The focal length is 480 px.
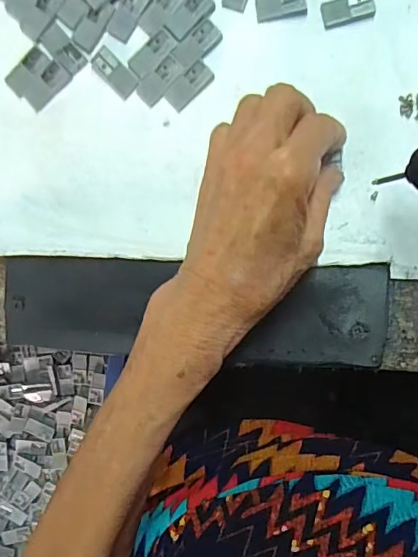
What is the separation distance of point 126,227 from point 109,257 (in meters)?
0.021

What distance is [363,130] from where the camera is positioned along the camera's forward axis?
27.5cm

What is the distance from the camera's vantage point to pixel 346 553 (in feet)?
0.757

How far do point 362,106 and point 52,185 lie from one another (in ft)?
0.591

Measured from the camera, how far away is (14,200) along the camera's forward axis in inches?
11.60

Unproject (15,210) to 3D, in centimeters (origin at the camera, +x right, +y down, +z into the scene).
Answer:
(-11.0, -3.7, 29.3)

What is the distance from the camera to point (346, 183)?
0.898ft

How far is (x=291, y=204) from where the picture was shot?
0.210m

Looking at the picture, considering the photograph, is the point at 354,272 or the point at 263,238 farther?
the point at 354,272

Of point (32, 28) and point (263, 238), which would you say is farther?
point (32, 28)

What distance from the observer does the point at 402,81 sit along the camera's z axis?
0.274m

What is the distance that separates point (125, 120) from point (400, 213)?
0.164 m

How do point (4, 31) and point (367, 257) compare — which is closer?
point (367, 257)

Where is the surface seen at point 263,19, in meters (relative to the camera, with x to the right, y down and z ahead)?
(0.032, -0.142, 0.288)

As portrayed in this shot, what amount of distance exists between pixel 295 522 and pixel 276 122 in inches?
8.30

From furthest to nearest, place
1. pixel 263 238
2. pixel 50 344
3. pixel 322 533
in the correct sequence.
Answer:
pixel 50 344 → pixel 322 533 → pixel 263 238

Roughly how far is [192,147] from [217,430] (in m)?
0.201

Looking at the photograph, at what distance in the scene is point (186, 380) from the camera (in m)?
0.220

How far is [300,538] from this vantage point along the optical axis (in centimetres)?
24.6

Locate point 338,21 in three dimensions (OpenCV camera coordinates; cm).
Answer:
(7.2, -13.9, 28.2)

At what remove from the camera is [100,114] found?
294mm

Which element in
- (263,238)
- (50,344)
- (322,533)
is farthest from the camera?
(50,344)

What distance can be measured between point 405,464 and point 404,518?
0.228 feet
